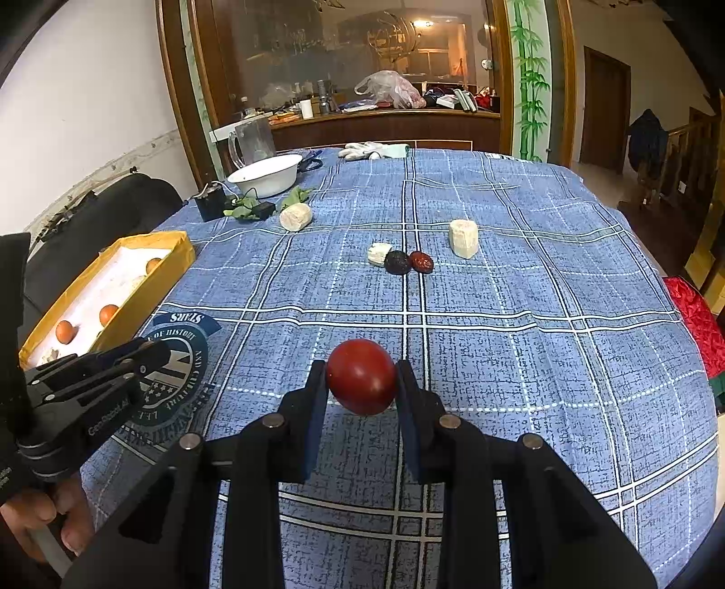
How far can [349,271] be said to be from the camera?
0.859 feet

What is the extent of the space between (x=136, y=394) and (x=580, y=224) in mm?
461

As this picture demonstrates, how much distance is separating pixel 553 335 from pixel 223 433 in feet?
0.808

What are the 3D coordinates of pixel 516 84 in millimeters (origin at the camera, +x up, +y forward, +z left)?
(743, 631, -547)

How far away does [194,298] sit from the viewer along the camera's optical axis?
263mm

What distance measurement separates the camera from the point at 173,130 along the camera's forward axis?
42.12 inches

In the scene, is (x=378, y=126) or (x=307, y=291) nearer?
(x=307, y=291)

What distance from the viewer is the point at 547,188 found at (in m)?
0.355

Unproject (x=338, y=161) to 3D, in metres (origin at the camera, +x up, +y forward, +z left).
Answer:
(0.302, 0.557, 0.044)

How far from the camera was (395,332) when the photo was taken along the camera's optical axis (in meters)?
0.201

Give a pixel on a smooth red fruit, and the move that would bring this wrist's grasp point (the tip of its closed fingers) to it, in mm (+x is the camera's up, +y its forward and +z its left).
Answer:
(360, 377), offset (9, -34, 0)

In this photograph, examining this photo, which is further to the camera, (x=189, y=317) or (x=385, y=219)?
(x=385, y=219)

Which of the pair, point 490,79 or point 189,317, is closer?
point 189,317

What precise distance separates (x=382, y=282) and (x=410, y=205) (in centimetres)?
15.8

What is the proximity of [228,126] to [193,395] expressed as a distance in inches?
42.60

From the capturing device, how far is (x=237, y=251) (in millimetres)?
320

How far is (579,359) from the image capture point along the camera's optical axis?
0.508 ft

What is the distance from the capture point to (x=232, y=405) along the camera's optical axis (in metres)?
0.167
